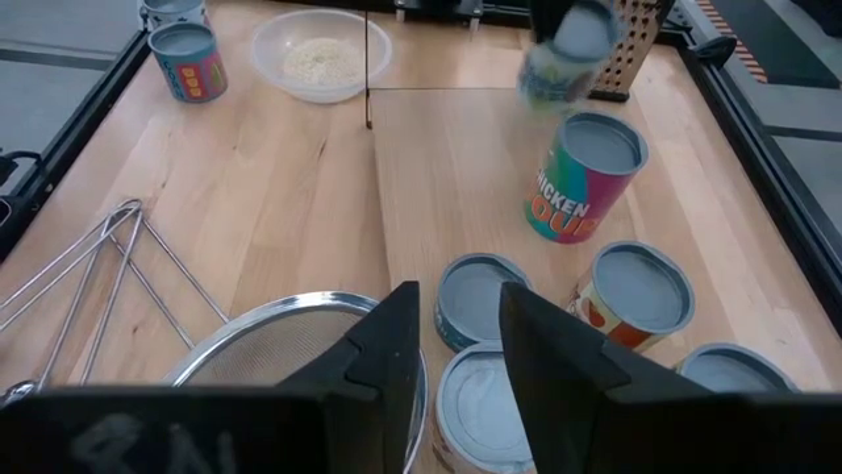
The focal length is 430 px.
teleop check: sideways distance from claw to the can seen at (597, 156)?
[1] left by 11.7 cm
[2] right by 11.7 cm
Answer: 2
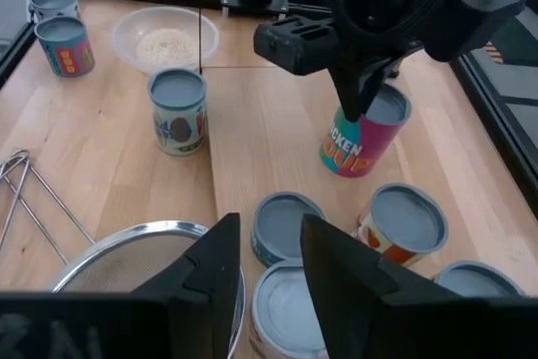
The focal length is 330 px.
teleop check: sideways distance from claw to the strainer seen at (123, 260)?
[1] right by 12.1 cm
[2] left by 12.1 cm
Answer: 2
